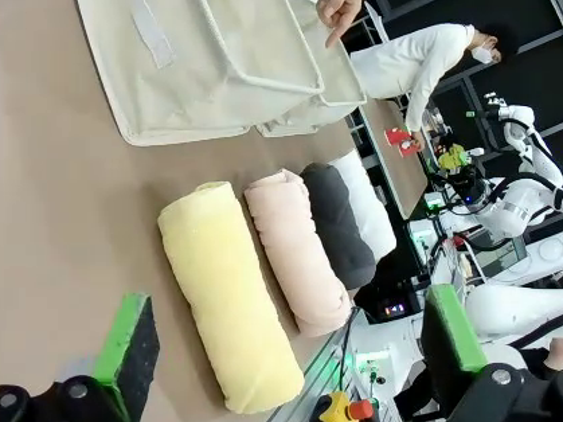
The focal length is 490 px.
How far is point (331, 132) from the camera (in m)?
1.11
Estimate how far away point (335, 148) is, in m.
1.09
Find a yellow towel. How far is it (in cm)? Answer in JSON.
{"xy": [231, 297], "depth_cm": 42.4}
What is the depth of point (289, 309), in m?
0.61
